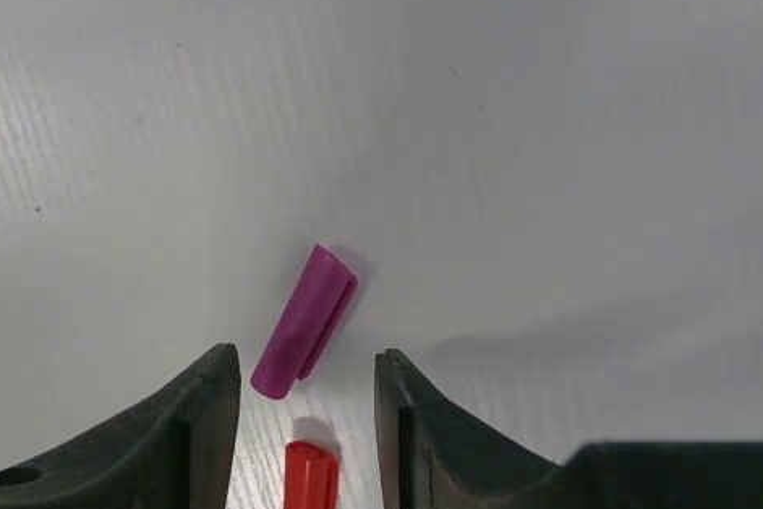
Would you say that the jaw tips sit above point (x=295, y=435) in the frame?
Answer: yes
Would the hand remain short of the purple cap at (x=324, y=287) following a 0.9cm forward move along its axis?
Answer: yes
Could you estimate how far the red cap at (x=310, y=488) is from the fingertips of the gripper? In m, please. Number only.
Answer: 0.045
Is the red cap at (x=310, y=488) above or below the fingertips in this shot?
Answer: below
